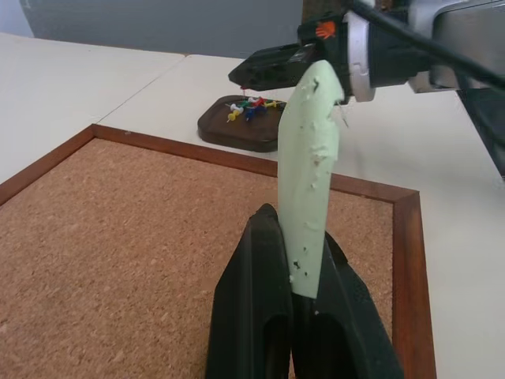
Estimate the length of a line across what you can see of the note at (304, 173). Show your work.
Physical size ~ 5.1 cm
Endpoints: (294, 293), (315, 62)
Apparent size = sqrt((315 - 294)**2 + (293 - 62)**2) = 232 px
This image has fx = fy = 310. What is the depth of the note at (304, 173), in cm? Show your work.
Depth = focal length * physical size / apparent size = 310 * 5.1 / 232 = 6.8 cm
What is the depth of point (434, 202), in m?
0.232
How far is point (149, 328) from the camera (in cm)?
14.9
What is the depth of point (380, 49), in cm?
19.5
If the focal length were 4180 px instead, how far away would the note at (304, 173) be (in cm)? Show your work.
Depth = focal length * physical size / apparent size = 4180 * 5.1 / 232 = 91.9 cm
